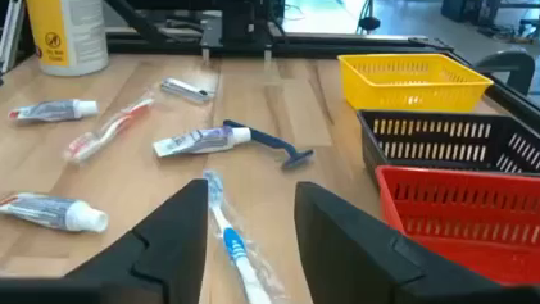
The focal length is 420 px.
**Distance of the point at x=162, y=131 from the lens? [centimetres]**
Approximately 47 centimetres

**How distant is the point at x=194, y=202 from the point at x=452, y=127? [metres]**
Approximately 0.40 metres

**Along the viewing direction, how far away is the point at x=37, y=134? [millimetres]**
Approximately 438 millimetres

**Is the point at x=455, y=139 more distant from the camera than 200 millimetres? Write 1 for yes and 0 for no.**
1

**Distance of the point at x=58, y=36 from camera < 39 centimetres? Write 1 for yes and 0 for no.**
0

